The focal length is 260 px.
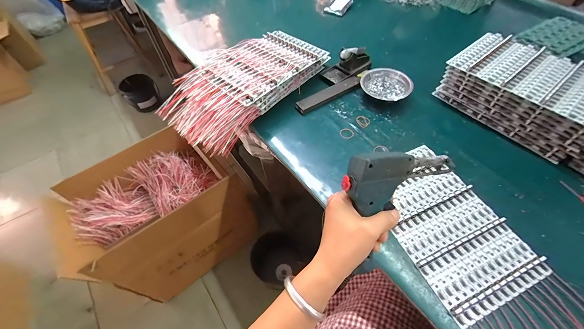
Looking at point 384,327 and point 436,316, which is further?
point 384,327

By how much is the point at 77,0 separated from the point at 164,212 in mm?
1495

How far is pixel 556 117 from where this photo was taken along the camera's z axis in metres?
0.489

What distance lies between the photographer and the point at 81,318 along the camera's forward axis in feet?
3.473

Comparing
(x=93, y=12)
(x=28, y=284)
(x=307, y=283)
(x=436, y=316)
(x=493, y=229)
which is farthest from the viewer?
(x=93, y=12)

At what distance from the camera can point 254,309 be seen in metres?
1.069

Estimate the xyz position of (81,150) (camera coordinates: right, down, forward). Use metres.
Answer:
(-1.290, -0.085, 1.567)

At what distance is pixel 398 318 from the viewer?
0.488 m

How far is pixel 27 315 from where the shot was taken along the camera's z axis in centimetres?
96.7

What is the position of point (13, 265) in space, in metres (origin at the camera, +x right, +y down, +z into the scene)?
(-1.132, 0.412, 1.040)

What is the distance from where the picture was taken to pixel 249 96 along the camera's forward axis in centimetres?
56.4

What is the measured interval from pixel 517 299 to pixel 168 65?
182.7cm

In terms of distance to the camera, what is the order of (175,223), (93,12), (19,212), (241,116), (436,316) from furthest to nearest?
1. (93,12)
2. (19,212)
3. (175,223)
4. (241,116)
5. (436,316)

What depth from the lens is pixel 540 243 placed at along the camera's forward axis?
0.442 metres

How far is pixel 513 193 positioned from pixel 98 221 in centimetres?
113.4

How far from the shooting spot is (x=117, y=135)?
159.8cm

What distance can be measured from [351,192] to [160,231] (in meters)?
0.761

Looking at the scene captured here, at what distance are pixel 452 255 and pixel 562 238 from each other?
0.667 feet

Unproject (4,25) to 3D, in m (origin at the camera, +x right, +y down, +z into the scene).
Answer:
(-1.937, -0.938, 1.721)

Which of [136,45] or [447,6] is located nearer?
[447,6]

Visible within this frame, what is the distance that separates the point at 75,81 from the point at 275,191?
209.0cm

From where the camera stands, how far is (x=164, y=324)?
1022mm

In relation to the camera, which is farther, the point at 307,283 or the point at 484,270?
the point at 484,270
